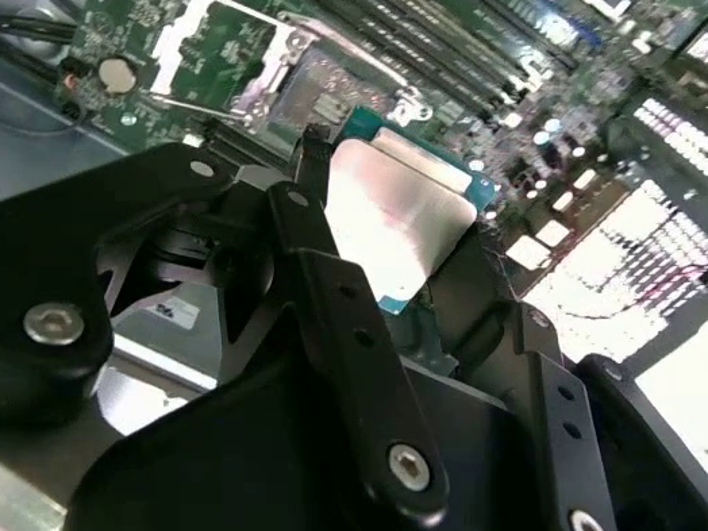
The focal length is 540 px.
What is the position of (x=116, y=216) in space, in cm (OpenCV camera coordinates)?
(-3.7, -0.8, 8.3)

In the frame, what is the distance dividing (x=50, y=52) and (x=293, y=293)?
31.7 cm

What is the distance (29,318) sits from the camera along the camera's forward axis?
0.203ft

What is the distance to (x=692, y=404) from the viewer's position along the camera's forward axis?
481 mm

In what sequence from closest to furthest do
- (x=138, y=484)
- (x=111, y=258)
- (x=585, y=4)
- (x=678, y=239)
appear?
(x=138, y=484) → (x=111, y=258) → (x=585, y=4) → (x=678, y=239)

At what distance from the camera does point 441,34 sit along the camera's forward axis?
0.29 metres

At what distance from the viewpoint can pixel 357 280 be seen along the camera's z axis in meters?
0.09

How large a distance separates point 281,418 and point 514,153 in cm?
29.3

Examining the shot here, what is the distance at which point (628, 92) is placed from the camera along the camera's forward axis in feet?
1.00

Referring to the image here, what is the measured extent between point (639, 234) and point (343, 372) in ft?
1.23

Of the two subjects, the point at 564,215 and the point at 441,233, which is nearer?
the point at 441,233

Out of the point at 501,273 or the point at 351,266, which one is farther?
the point at 501,273

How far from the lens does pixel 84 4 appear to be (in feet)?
0.94

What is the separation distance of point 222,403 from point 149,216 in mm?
36

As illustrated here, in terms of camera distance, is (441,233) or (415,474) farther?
(441,233)

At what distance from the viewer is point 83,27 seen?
29.2 centimetres

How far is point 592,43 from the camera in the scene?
28.9 centimetres

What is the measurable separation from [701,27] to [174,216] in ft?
1.03

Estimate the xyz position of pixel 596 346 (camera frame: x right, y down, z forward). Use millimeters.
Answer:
(199, 66, 442)

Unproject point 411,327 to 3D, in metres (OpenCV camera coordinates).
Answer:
(0.039, 0.042, 0.370)

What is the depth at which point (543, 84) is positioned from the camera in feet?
1.00

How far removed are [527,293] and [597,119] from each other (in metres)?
0.11

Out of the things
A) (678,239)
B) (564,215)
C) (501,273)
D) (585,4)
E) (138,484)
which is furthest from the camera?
(678,239)
